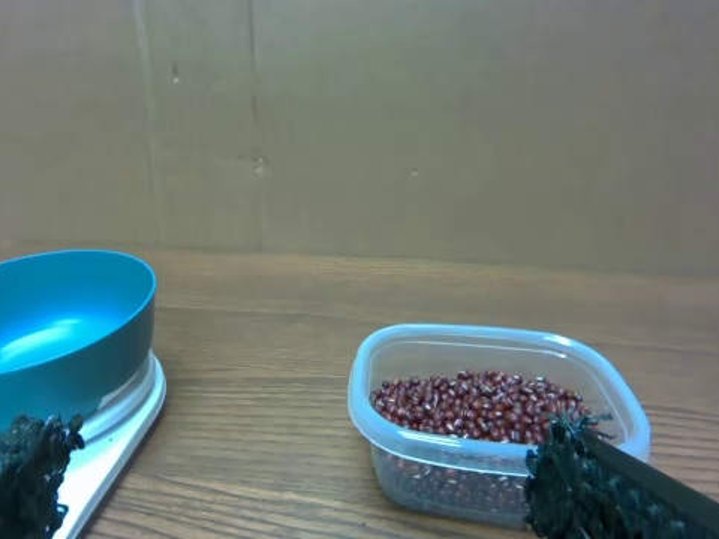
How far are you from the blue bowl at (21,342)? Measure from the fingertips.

36.8 centimetres

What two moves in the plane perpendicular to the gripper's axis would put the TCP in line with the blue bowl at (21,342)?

22.8 centimetres left and 14.3 centimetres down

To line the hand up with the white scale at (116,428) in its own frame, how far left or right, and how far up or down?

12.8 centimetres left and 16.2 centimetres down

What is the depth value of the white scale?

32.4 centimetres

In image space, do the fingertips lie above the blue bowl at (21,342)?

no

